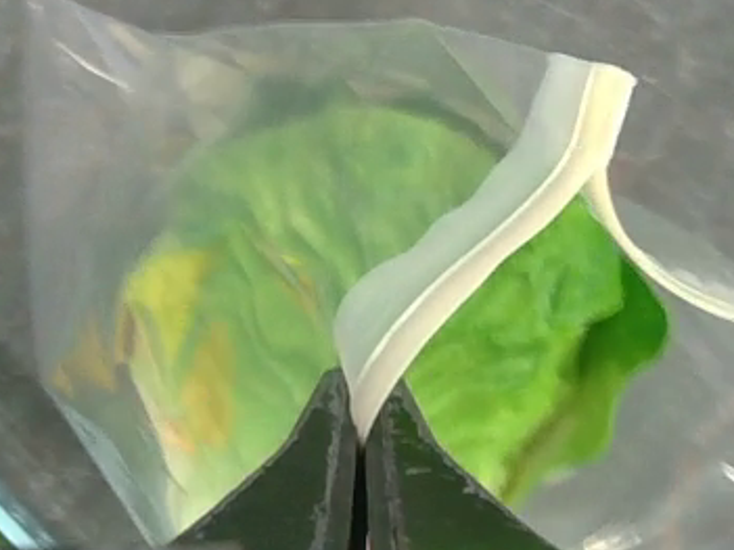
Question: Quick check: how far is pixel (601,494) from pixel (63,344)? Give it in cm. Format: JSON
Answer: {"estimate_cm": 27.5}

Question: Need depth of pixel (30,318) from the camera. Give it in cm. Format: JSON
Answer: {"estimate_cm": 38.9}

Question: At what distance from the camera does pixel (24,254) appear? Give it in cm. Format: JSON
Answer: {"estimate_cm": 38.9}

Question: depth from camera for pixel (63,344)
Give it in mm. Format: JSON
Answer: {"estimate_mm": 391}

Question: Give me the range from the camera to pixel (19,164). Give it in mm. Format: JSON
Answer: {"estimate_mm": 390}

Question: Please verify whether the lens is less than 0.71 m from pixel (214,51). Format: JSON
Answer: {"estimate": true}

